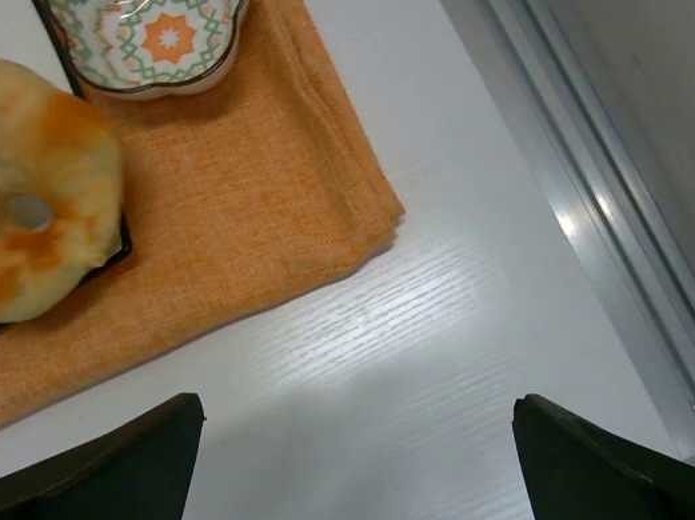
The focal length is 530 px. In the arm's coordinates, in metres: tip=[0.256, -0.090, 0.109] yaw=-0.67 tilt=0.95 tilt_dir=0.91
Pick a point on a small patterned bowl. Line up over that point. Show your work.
Small patterned bowl: pixel (140, 50)
Spot straight below the gripper: (363, 389)
Gap right in the picture ≈ -0.118 m
Gap up in the picture ≈ 0.183 m
Picture right, in the arm's axes = (cos(yaw), sin(yaw)) = (cos(-0.67), sin(-0.67)) = (0.784, -0.621)
Picture up, in the arm's axes = (-sin(yaw), cos(yaw)) = (0.621, 0.784)
Move = gap right · picture right + gap up · picture up = -0.118 · (0.784, -0.621) + 0.183 · (0.621, 0.784) = (0.021, 0.217) m
New position = tip + move = (0.256, -0.090) + (0.021, 0.217) = (0.277, 0.127) m
Distance to move = √(0.021² + 0.217²) = 0.218 m
Lined up before moving (within 0.02 m)? 0.218 ≥ 0.02, so no
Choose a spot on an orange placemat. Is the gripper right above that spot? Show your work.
Orange placemat: pixel (259, 200)
Spot straight below the gripper: (363, 389)
Gap right in the picture ≈ -0.053 m
Gap up in the picture ≈ 0.099 m
Picture right, in the arm's axes = (cos(yaw), sin(yaw)) = (cos(-0.67), sin(-0.67)) = (0.784, -0.621)
Picture up, in the arm's axes = (-sin(yaw), cos(yaw)) = (0.621, 0.784)
Move = gap right · picture right + gap up · picture up = -0.053 · (0.784, -0.621) + 0.099 · (0.621, 0.784) = (0.020, 0.111) m
New position = tip + move = (0.256, -0.090) + (0.020, 0.111) = (0.276, 0.021) m
Distance to move = √(0.020² + 0.111²) = 0.113 m
Lined up (within 0.02 m)? 0.113 ≥ 0.02, so no
